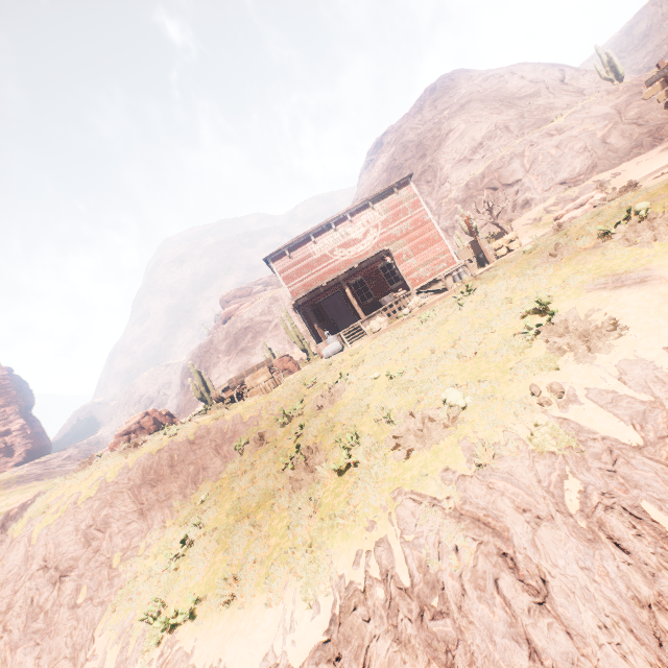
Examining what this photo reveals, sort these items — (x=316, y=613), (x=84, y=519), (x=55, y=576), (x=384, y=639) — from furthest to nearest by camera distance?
(x=84, y=519) → (x=55, y=576) → (x=316, y=613) → (x=384, y=639)

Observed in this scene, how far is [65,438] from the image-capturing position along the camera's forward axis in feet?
234

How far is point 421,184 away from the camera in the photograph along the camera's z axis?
157ft

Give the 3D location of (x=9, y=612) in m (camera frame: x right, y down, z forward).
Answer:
(-8.47, 7.27, 8.73)

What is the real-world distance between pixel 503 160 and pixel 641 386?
1360 inches

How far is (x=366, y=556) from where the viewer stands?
5332 mm

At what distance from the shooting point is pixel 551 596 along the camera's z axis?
13.0ft

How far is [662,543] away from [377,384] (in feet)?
22.9

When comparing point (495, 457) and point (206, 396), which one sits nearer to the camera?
point (495, 457)

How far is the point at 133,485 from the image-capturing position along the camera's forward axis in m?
12.1

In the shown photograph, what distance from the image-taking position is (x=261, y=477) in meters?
9.69

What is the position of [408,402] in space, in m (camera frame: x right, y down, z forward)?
(1.83, 1.68, 8.21)

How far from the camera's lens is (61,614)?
870 centimetres

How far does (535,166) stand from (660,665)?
3484 cm

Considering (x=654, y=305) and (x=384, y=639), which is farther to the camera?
(x=654, y=305)

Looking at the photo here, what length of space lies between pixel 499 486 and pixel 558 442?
1113mm

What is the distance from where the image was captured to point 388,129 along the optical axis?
6194cm

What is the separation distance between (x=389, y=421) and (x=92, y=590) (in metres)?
9.39

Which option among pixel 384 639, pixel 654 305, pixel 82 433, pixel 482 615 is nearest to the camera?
pixel 482 615

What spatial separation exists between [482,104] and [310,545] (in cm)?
5584

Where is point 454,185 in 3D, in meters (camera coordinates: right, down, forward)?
(15.17, -18.72, 42.03)

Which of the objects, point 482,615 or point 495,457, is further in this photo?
point 495,457

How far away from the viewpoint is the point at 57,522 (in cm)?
1098
